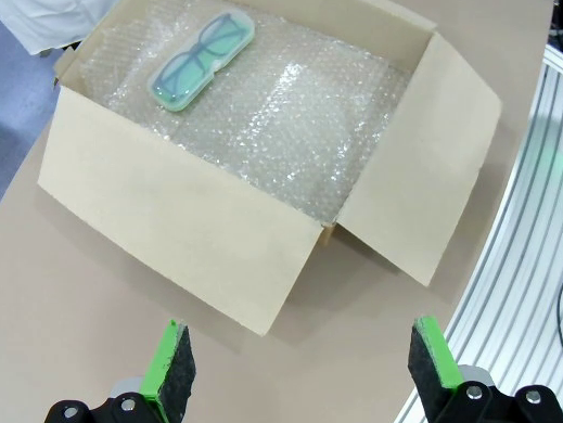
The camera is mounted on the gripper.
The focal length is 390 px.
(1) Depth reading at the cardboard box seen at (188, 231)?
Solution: 37.5 cm.
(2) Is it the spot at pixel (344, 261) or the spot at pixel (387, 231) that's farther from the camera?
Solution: It would be the spot at pixel (344, 261).
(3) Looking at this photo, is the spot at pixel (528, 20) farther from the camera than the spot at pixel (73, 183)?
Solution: Yep.
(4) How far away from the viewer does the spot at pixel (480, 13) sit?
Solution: Estimated at 50.9 cm.
